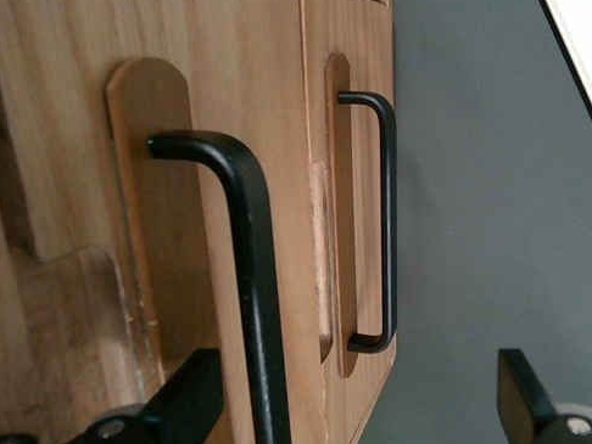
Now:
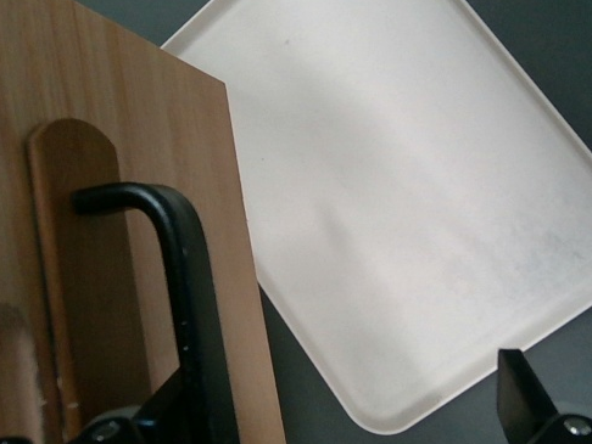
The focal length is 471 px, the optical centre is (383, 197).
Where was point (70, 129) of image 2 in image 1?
moved
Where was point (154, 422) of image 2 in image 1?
on the gripper
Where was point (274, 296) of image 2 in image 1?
out of view
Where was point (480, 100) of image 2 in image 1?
out of view
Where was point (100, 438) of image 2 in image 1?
on the gripper
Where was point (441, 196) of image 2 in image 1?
out of view
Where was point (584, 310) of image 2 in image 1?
out of view
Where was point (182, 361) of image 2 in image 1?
on the gripper
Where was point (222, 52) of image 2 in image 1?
out of view
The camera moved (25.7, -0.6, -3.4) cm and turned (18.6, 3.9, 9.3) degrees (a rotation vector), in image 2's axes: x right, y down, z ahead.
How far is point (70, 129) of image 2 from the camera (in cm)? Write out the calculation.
In image 1: it moved, so can't triangulate
Estimated depth ~ 13.0 cm
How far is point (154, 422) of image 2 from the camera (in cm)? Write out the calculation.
In image 1: it moves with the camera, so can't triangulate
Estimated depth ~ 10.3 cm
